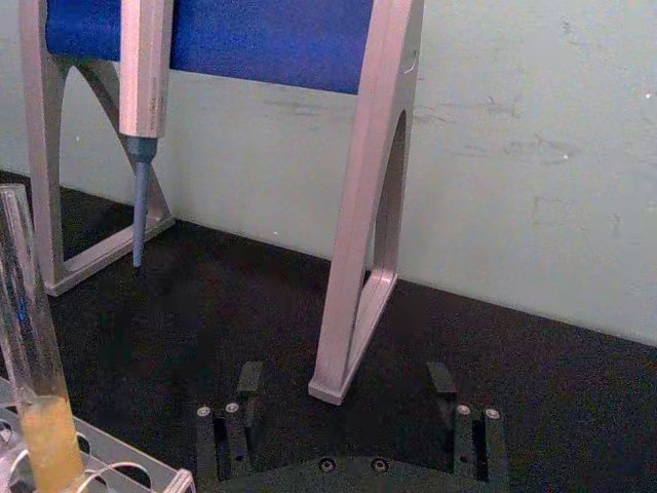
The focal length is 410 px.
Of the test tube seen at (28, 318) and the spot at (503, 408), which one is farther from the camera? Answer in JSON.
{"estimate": "spot at (503, 408)"}

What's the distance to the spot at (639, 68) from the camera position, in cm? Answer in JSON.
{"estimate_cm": 28.0}

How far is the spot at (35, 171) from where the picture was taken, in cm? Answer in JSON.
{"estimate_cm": 33.6}

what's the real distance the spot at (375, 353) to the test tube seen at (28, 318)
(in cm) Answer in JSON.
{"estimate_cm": 24.5}

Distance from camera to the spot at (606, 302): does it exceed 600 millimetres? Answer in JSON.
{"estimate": false}

